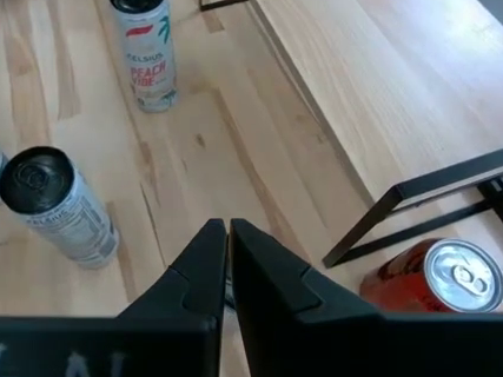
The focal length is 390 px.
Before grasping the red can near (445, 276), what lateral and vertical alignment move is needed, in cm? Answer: Approximately 17.0 centimetres to the right and 11.1 centimetres down.
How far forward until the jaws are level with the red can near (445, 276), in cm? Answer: Looks like 13.7 centimetres.
